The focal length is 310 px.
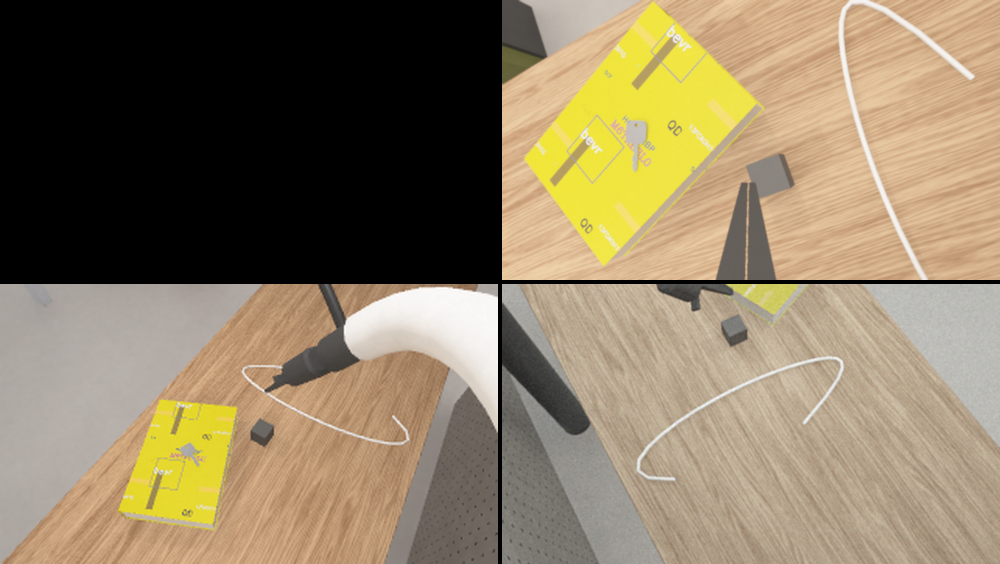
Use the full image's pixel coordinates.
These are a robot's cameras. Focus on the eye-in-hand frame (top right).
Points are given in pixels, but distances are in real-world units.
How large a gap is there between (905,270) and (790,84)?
0.211 metres

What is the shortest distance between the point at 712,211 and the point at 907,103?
22.8 cm

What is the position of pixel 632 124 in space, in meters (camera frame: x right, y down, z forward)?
(-0.126, -0.017, 0.331)

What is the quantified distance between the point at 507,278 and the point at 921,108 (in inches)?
21.23

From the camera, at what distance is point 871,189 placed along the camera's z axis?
303 millimetres

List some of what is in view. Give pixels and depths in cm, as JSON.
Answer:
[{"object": "key", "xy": [636, 138], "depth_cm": 32.9}, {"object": "block", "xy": [770, 175], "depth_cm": 29.4}, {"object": "book", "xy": [673, 149], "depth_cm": 32.0}]

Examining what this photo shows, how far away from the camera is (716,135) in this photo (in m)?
0.309

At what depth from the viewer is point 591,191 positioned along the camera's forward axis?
0.343 metres

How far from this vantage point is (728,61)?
0.347m

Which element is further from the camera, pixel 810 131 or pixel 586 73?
pixel 586 73

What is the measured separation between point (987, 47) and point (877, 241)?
0.671 feet

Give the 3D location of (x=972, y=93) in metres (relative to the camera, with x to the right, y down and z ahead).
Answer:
(0.202, -0.042, 0.285)

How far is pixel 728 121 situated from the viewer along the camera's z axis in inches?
12.07

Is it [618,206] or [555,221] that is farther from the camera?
[555,221]

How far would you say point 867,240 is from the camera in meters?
0.301

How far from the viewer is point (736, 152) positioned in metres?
0.340

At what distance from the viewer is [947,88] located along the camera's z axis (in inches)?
11.42

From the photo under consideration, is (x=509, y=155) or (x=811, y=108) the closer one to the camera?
(x=811, y=108)
